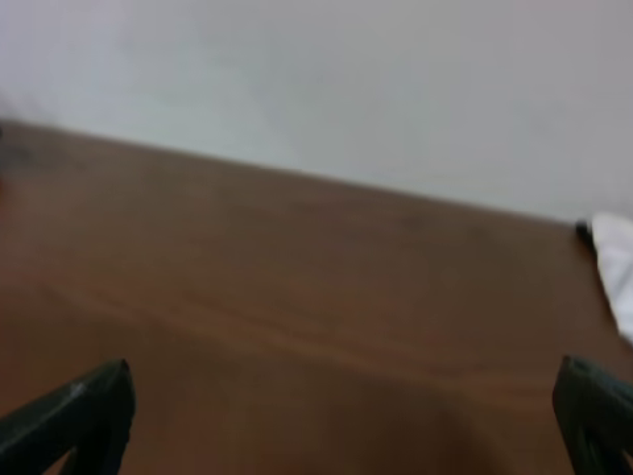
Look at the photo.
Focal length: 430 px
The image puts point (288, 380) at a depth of 12 in.
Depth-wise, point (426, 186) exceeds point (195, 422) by 13 in.
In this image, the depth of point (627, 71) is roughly 18 in.
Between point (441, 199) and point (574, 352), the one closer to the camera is point (574, 352).
